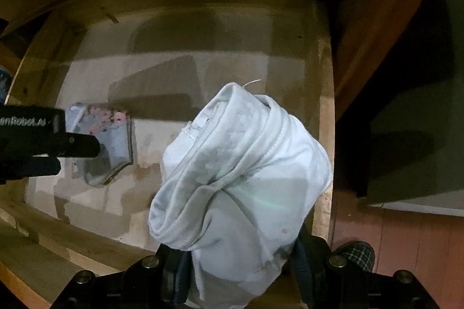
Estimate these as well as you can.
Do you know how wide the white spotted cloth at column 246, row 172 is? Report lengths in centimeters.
7
